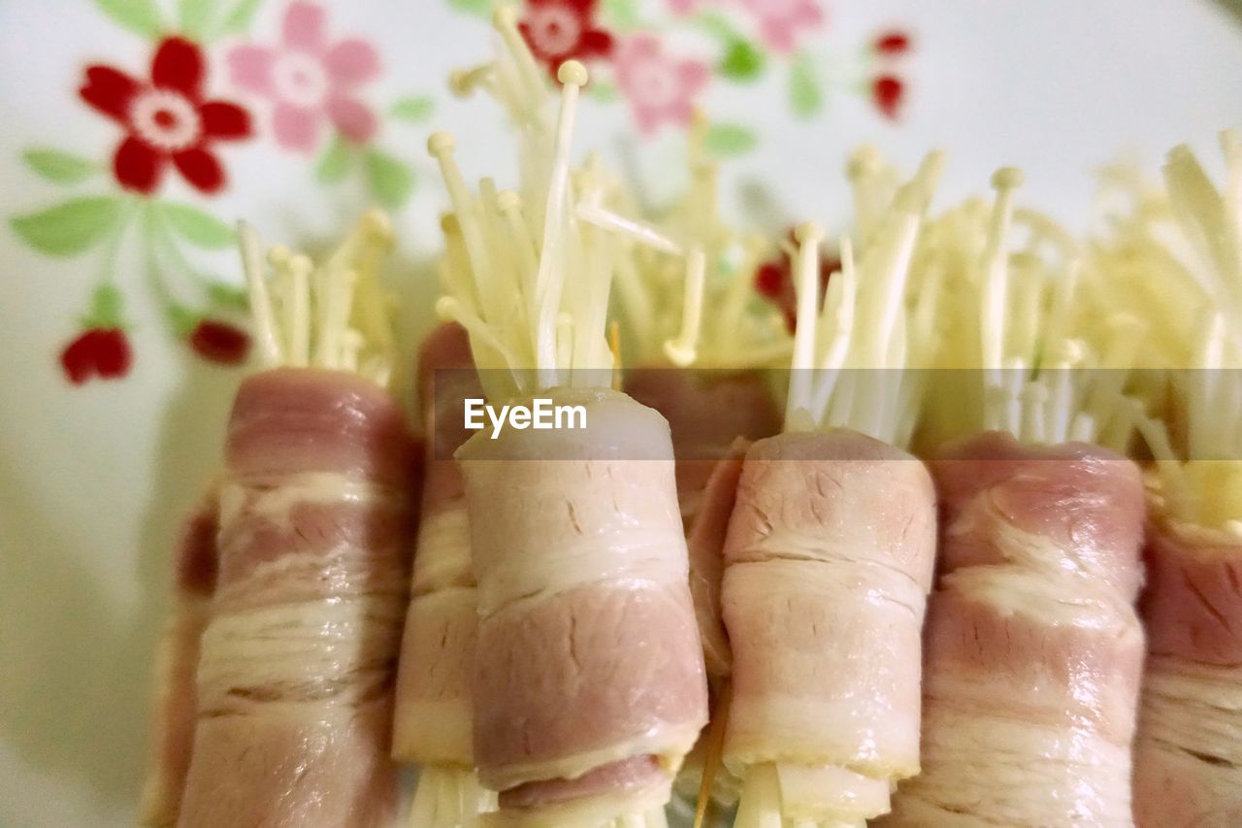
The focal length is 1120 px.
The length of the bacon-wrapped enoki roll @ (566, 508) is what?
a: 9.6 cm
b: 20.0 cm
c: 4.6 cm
a: 9.6 cm
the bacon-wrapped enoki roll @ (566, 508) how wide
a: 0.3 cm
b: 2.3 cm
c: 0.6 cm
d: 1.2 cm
b: 2.3 cm
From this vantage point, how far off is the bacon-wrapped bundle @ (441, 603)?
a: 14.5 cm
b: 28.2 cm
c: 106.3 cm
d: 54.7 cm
a: 14.5 cm
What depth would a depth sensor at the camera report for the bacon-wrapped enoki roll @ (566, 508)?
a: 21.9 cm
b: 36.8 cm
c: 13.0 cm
c: 13.0 cm
